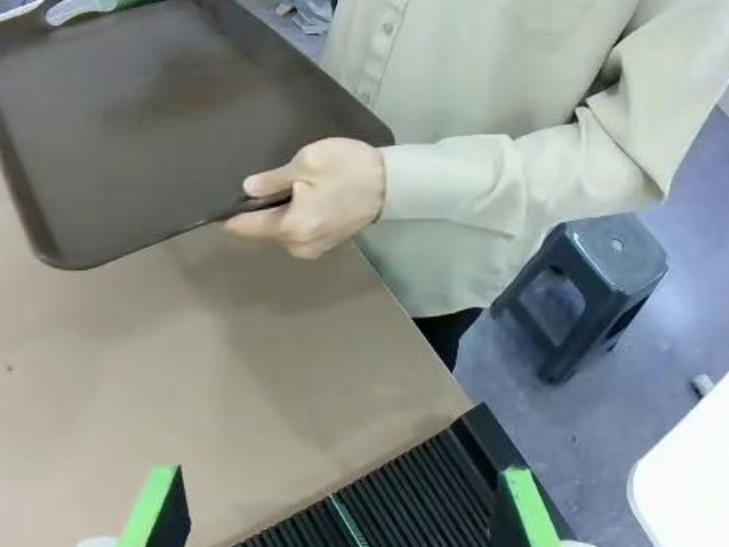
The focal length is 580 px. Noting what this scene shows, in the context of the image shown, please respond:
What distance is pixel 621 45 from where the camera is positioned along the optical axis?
0.43 m

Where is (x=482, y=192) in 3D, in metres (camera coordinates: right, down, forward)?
(0.092, -0.064, 0.440)

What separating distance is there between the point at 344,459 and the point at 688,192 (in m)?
2.18

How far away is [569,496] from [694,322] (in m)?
0.83

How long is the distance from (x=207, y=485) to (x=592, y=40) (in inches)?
20.52

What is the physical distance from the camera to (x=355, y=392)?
1.850 ft

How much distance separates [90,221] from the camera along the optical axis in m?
0.40

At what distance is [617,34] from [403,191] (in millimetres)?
238

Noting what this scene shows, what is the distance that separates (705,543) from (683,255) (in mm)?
1665

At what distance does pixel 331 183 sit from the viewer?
40.9 cm

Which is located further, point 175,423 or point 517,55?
point 175,423

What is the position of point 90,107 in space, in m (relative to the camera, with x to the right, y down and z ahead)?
(-0.252, -0.159, 0.478)

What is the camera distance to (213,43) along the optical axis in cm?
57.9

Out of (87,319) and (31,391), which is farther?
(87,319)

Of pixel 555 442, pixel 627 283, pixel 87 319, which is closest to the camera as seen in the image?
pixel 87 319

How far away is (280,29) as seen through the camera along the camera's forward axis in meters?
2.21

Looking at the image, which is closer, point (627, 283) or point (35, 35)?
point (35, 35)

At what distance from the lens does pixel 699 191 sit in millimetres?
2155

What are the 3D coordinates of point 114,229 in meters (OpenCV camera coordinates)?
(-0.184, -0.035, 0.395)

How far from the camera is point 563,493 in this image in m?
1.38

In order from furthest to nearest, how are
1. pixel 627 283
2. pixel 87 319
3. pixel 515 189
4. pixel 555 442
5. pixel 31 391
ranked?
pixel 555 442 > pixel 627 283 > pixel 87 319 > pixel 31 391 > pixel 515 189

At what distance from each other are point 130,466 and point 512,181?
1.400ft

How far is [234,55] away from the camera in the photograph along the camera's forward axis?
1.882ft
